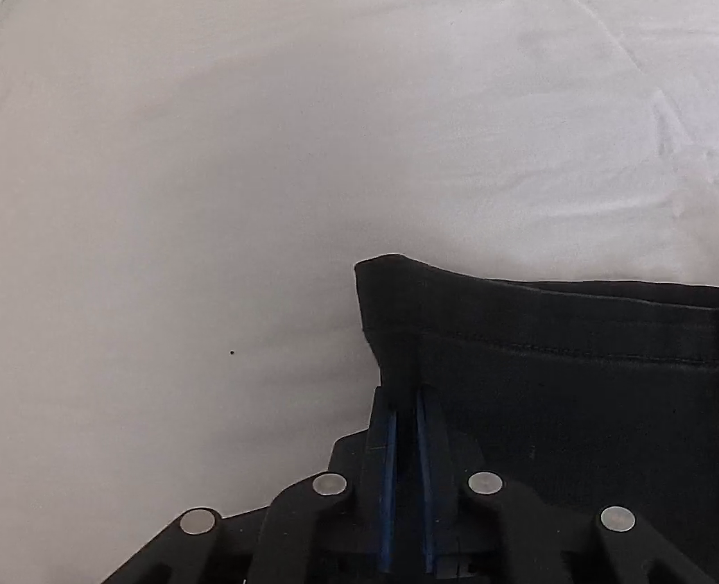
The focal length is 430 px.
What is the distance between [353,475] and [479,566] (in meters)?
0.031

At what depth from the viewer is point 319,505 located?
71 millimetres

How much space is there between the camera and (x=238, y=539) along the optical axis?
66mm

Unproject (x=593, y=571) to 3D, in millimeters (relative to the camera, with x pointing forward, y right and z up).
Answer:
(53, 37, -47)

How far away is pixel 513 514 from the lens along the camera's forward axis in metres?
0.064

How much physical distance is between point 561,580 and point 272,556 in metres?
0.044

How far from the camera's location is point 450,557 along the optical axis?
0.061m

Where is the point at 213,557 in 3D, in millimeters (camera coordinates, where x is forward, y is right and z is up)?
(59, -25, -43)

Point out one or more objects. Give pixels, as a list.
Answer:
- pant leg (591, 369)
- sheet (277, 119)

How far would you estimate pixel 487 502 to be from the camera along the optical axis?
0.222 ft

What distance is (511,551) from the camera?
0.055 meters

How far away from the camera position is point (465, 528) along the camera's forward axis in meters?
0.066

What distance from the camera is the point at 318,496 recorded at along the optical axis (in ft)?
0.239
